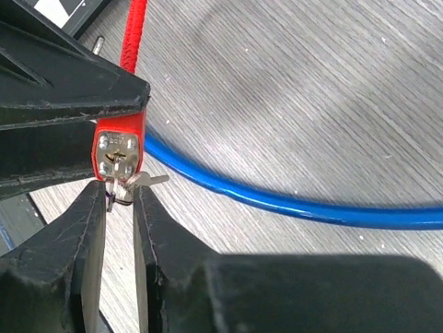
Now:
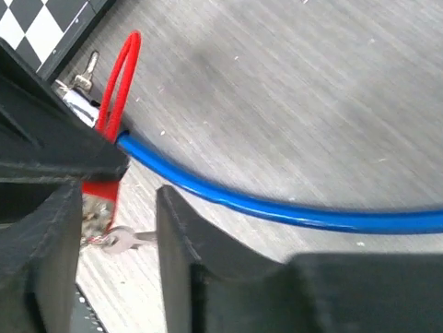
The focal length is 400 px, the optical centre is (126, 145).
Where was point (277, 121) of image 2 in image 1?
[284, 115]
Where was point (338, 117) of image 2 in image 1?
[345, 113]
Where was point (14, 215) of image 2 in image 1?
moved
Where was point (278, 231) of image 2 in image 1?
[280, 222]
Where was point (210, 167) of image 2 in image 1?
[214, 157]
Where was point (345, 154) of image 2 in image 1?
[350, 150]
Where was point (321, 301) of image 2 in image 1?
on the gripper
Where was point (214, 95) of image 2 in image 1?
[221, 86]
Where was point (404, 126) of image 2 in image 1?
[409, 125]
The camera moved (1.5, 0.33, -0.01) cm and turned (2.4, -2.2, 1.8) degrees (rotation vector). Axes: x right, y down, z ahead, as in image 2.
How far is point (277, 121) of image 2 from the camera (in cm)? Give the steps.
In image 1: (284, 115)
Lens distortion: small
Without the rotation = (284, 115) rotated by (-2.4, 2.2, -1.8) degrees = (301, 126)
Shift in x = 301 − 277 = 24 px
Pixels from centre = 301 − 126 = 175 px
Depth = (focal length × move right − pixels from centre × move ahead) / shift = (400 × 1.5 − 175 × (-0.01)) / 24 = (600 − (-1.75)) / 24 = 601.75 / 24 = 25.1 cm
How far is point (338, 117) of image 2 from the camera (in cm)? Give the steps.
In image 1: (345, 113)
Lens distortion: small
Without the rotation = (345, 113) rotated by (-2.4, 2.2, -1.8) degrees = (364, 122)
Shift in x = 364 − 338 = 26 px
Pixels from centre = 364 − 126 = 238 px
Depth = (focal length × move right − pixels from centre × move ahead) / shift = (400 × 1.5 − 238 × (-0.01)) / 26 = (600 − (-2.38)) / 26 = 602.38 / 26 = 23.2 cm
